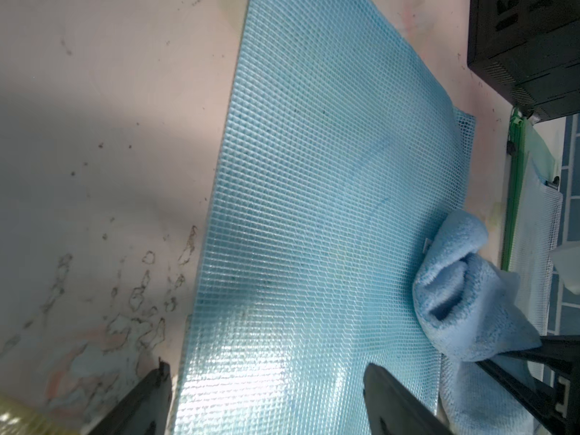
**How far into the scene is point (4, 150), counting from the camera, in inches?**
about 2.7 inches

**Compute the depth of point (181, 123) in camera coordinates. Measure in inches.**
about 3.9 inches

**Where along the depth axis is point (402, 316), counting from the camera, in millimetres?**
about 203 millimetres

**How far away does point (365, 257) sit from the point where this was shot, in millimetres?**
about 172 millimetres

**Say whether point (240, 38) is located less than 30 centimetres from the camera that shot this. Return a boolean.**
true

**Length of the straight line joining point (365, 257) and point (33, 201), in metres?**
about 0.170 metres

